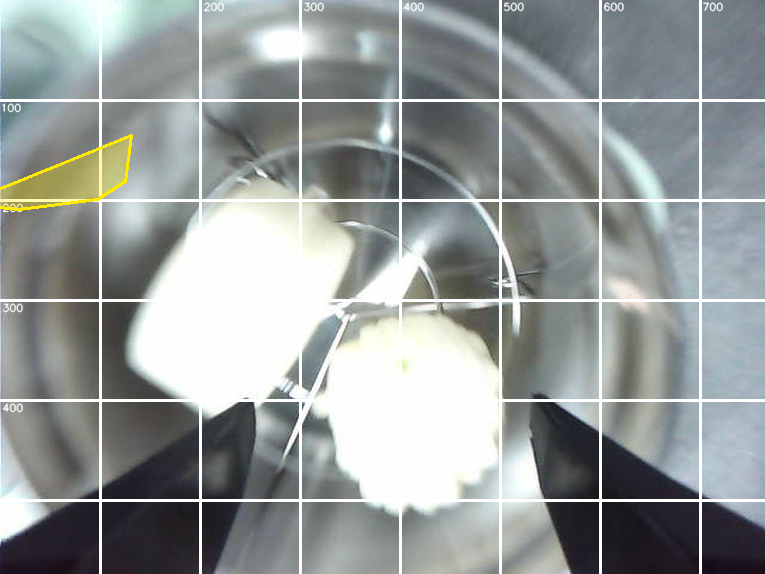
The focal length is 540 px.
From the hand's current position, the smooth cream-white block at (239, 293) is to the left.
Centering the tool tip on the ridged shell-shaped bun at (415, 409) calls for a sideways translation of 0.2 in to the right.
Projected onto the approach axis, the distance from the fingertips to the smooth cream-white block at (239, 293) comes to 0.6 in.
